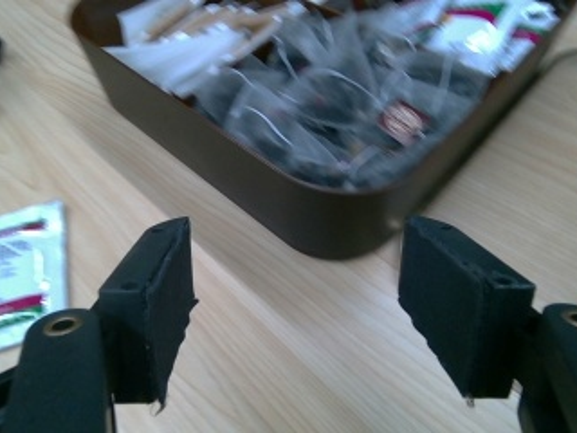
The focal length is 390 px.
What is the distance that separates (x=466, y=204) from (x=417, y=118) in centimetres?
6.5

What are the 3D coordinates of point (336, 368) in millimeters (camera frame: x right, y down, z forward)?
(22, 71, 185)

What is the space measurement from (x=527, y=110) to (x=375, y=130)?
0.142 meters

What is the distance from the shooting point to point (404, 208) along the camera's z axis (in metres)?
0.199

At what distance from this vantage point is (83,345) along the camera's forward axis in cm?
5.9

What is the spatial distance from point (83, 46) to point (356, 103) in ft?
0.579

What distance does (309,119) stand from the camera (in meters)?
0.197

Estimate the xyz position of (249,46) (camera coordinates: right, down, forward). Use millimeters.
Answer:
(-23, -102, 233)

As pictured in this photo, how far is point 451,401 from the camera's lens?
0.177 m

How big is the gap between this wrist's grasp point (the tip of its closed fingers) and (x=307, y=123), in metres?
0.099

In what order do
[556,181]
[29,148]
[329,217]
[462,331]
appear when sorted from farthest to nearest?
[29,148]
[556,181]
[329,217]
[462,331]

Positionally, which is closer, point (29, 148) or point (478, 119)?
point (478, 119)

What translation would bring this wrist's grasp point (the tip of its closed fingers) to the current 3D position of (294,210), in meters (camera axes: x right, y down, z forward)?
(0.001, -0.009, 0.071)

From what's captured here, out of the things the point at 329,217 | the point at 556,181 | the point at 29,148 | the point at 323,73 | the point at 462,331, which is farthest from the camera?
the point at 29,148

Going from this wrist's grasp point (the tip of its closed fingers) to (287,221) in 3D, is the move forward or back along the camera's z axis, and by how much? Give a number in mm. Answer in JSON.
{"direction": "forward", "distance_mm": 85}

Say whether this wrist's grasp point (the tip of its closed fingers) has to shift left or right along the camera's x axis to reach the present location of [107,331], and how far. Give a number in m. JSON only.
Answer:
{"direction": "left", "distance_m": 0.034}

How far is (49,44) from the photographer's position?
0.337 metres

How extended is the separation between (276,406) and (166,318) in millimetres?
122

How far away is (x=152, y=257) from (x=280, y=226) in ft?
0.434

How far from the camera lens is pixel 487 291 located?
0.071 meters

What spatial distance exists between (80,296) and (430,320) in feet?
0.616

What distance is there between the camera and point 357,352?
0.189 meters

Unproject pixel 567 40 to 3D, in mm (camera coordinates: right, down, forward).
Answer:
(212, -134, 311)

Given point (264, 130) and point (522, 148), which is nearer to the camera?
point (264, 130)

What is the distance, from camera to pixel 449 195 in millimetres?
236

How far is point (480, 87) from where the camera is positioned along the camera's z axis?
0.210 metres
